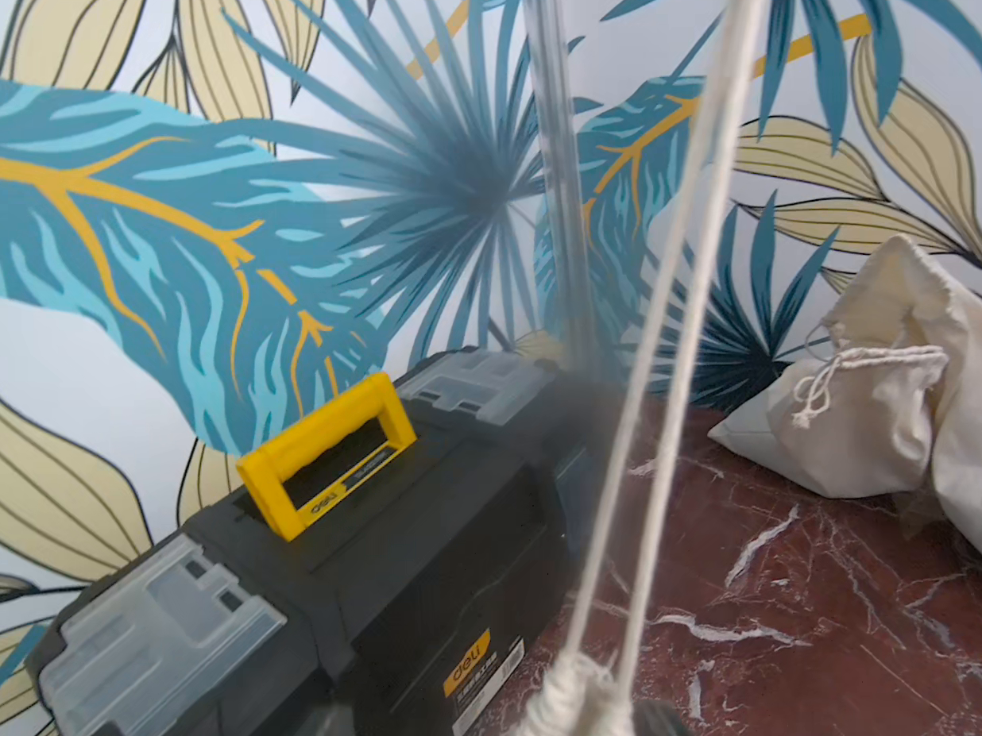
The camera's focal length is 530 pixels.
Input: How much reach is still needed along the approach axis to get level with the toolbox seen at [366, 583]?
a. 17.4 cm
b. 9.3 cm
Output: a. 17.4 cm
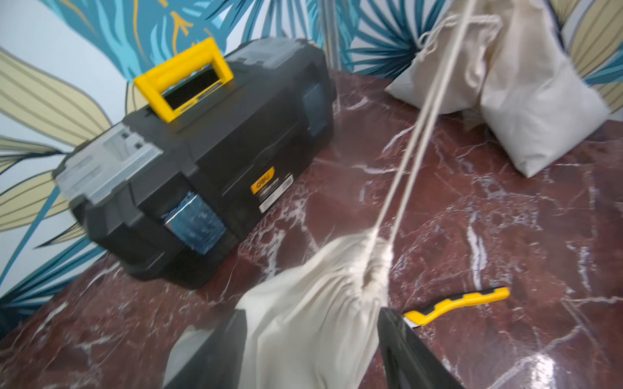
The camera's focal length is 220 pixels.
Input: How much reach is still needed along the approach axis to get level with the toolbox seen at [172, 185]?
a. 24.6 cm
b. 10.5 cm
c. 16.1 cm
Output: c. 16.1 cm
